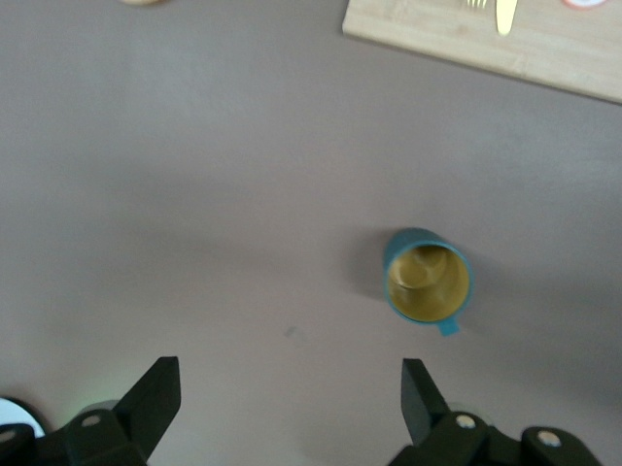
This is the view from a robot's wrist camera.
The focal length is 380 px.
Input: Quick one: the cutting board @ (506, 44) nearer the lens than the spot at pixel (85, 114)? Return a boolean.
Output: true
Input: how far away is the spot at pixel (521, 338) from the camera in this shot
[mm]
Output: 446 millimetres
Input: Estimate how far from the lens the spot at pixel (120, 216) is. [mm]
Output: 496 millimetres
